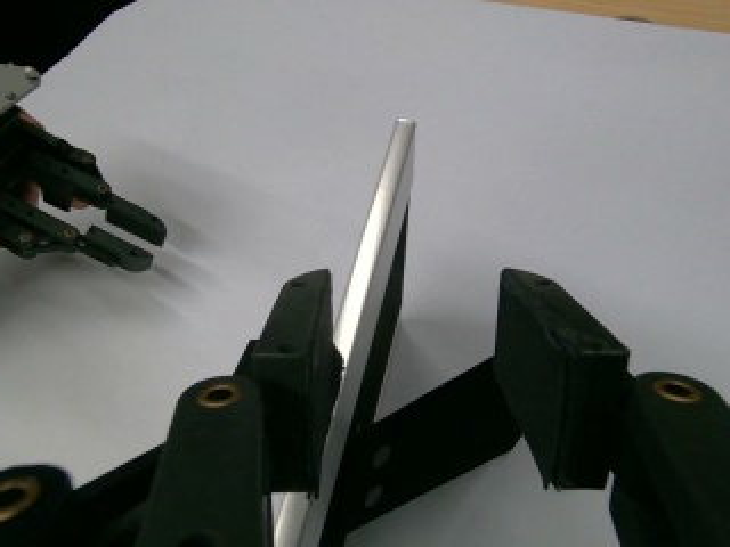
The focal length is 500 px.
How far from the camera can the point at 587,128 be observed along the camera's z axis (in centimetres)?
33.1

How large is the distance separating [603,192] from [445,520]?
0.211 meters

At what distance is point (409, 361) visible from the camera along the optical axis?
27.9cm

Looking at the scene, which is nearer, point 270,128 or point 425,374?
point 425,374

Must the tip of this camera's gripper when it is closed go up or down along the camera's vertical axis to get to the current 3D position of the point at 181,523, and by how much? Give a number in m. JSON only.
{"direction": "down", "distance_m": 0.017}

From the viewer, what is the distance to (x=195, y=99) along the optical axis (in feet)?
1.509

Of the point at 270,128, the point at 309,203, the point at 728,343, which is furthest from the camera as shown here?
the point at 270,128

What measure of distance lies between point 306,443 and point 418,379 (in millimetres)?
206

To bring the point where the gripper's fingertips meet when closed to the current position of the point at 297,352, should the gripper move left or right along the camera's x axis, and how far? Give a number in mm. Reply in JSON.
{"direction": "left", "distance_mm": 20}

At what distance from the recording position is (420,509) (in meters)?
0.239

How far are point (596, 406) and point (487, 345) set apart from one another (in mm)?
208

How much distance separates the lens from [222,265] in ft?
1.145

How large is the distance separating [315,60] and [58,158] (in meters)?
0.232

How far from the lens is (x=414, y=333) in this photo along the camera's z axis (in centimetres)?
28.5

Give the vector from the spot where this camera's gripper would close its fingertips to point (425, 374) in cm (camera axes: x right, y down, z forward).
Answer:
(2.3, 4.9, 16.1)

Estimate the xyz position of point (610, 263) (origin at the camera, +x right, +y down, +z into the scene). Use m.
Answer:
(0.140, -0.006, 0.279)

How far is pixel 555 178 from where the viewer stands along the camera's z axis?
0.317 m

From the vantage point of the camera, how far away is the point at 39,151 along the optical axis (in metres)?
0.306

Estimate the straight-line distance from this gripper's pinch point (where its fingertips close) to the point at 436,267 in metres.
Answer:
0.196

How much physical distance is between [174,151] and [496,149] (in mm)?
269

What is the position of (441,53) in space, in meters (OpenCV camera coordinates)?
(0.063, -0.181, 0.406)

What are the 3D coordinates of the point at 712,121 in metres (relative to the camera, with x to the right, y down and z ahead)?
(0.221, -0.096, 0.308)

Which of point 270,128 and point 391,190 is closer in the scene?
point 391,190

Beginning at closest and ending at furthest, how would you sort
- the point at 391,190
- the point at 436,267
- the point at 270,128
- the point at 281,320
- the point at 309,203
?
the point at 281,320, the point at 391,190, the point at 436,267, the point at 309,203, the point at 270,128

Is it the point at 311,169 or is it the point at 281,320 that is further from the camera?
the point at 311,169

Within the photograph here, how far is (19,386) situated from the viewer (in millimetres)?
341

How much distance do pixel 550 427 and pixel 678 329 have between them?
0.223 meters
